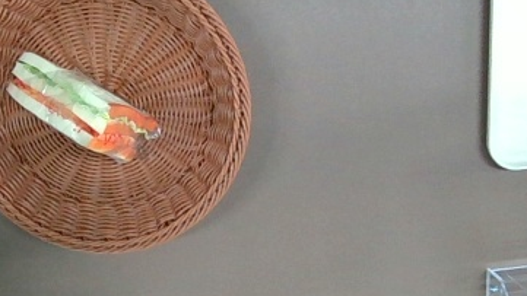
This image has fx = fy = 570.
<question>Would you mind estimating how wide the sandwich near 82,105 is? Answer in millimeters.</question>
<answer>It measures about 53 millimeters.</answer>
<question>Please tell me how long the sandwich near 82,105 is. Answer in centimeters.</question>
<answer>I make the sandwich near 82,105 about 14.9 centimeters.</answer>
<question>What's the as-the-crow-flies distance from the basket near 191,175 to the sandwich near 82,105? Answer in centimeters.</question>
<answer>About 15.4 centimeters.</answer>
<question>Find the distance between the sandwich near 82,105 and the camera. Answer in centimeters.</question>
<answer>It's 50.0 centimeters away.</answer>
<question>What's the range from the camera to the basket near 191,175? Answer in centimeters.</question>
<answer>Estimated at 60.4 centimeters.</answer>
